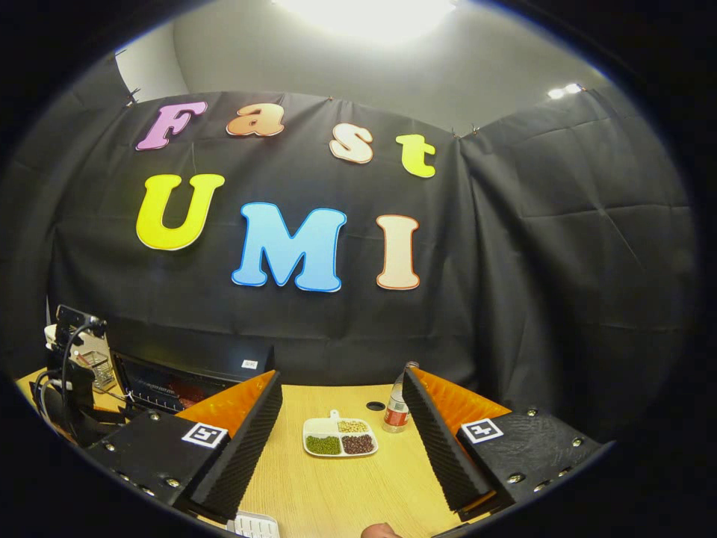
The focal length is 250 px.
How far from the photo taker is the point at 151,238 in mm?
548

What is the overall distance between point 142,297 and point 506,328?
1.234 m

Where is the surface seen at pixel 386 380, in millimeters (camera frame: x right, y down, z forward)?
(102, 426, 732)

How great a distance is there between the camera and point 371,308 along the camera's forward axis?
0.756 metres

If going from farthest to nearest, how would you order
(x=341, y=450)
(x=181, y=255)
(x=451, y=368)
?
(x=451, y=368)
(x=181, y=255)
(x=341, y=450)

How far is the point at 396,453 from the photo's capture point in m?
0.331

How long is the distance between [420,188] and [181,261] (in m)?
0.907

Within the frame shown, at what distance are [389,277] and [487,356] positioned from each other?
19.99 inches

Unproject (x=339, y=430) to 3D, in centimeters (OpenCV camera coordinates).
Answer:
(-3.0, 37.6, 39.0)

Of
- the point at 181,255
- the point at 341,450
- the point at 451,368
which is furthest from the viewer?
the point at 451,368

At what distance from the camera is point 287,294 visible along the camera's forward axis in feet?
2.235

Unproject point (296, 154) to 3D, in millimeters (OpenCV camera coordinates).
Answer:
(-212, -464, 747)

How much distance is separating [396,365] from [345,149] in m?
0.906

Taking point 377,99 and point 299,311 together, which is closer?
point 299,311

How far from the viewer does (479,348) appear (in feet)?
2.613

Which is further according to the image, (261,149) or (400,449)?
(261,149)

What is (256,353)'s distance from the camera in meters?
0.422

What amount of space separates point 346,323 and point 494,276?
0.582m

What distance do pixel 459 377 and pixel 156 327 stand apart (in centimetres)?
109.1

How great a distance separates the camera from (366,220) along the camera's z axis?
31.24 inches

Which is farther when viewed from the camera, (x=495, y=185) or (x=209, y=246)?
(x=495, y=185)

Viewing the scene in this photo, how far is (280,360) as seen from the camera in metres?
0.642

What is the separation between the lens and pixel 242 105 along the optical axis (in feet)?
2.312
